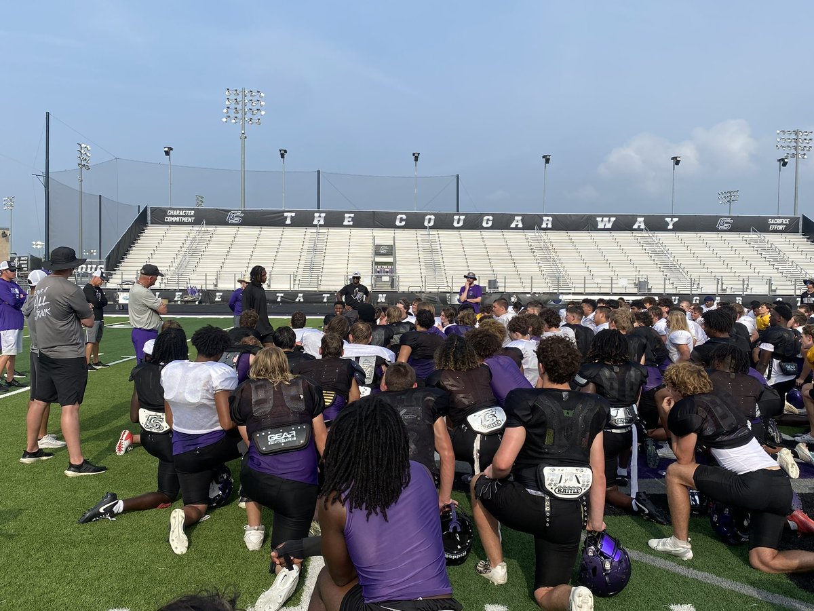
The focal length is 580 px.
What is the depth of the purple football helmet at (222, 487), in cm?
483.6
